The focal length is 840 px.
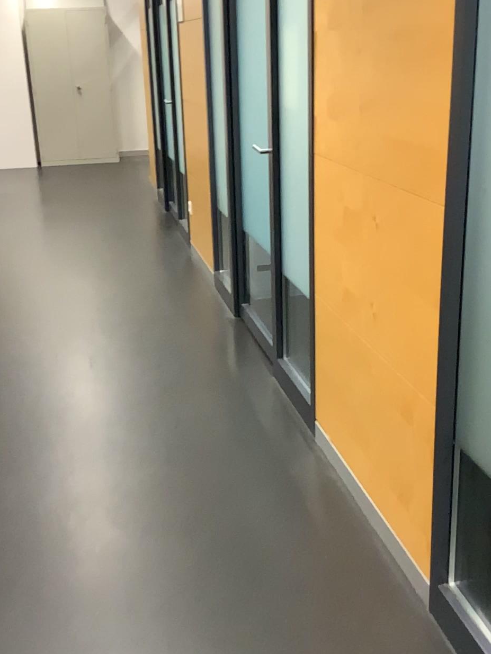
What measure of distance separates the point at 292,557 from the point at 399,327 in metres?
0.78

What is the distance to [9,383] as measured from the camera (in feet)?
12.5

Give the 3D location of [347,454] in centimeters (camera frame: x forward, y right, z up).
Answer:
(283, 34, -43)

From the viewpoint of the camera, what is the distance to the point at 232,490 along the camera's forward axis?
9.43 feet

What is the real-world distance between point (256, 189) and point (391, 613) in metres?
2.38

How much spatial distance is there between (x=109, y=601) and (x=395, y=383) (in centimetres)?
98

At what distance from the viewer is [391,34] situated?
6.96ft

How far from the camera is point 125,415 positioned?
11.4 ft

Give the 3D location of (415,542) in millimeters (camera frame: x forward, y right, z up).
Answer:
(2261, 453, -574)

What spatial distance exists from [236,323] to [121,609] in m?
2.36

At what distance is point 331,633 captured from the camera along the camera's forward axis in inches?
85.5

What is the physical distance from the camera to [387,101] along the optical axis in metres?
2.19

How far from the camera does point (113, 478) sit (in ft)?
9.75

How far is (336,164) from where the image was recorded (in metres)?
2.51

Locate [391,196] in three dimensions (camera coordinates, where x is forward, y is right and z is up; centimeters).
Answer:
(222, 38, 34)

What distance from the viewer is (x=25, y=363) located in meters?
4.06

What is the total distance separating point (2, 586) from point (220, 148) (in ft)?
10.0
